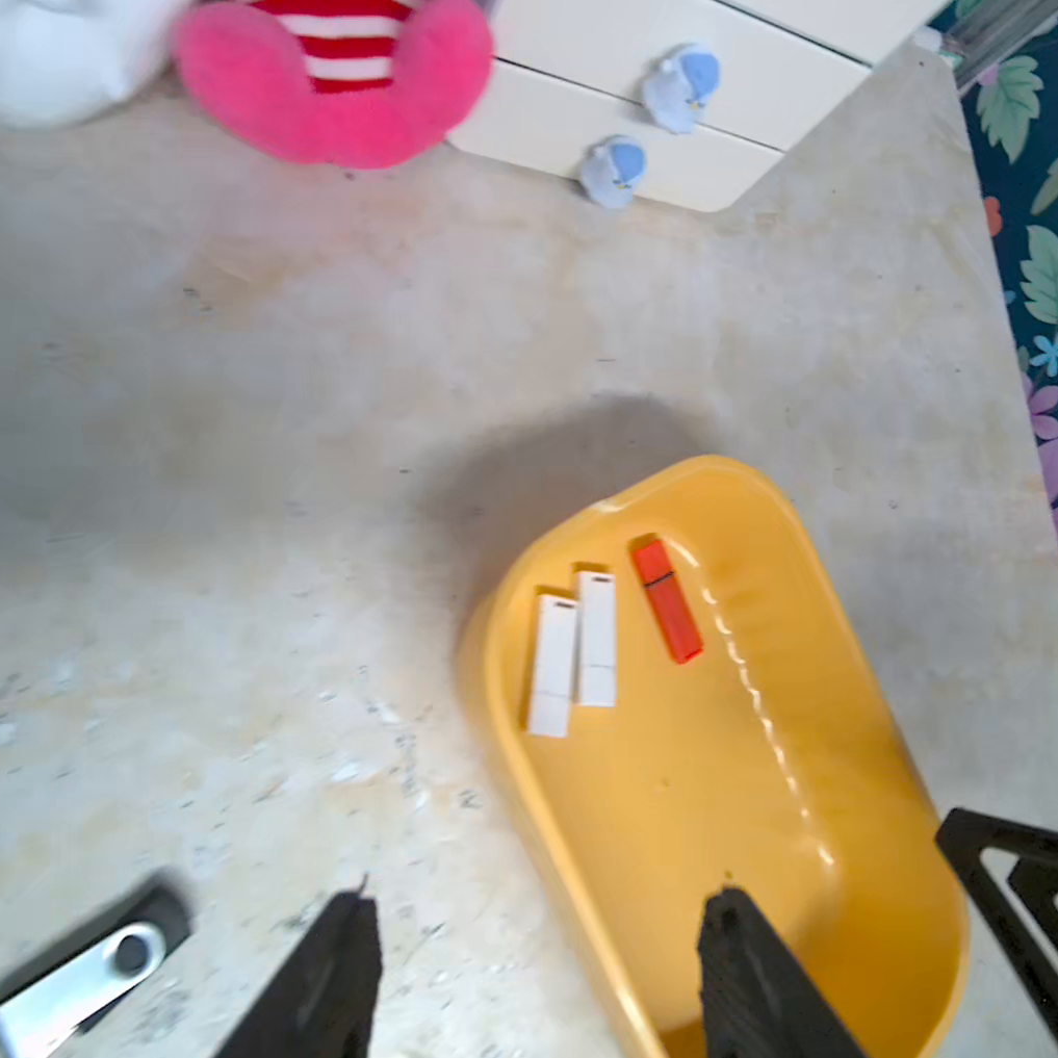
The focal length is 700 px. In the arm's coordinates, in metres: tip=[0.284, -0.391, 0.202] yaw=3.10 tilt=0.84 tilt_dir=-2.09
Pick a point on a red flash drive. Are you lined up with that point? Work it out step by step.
Red flash drive: at (655, 565)
Going straight down, the gripper lands at: (322, 795)
Gap right in the image ≈ 0.143 m
Gap up in the image ≈ 0.092 m
Image right, in the arm's axes = (cos(yaw), sin(yaw)) = (cos(3.10), sin(3.10)) = (-0.999, 0.042)
Image up, in the arm's axes = (-sin(yaw), cos(yaw)) = (-0.042, -0.999)
Move = gap right * image right + gap up * image up = 0.143 * (-0.999, 0.042) + 0.092 * (-0.042, -0.999) = (-0.147, -0.086) m
New position = tip + move = (0.284, -0.391) + (-0.147, -0.086) = (0.137, -0.477) m
Length of the move = sqrt((-0.147)^2 + (-0.086)^2) = 0.170 m
Lined up (within 0.02 m)? 0.170 >= 0.02, so no
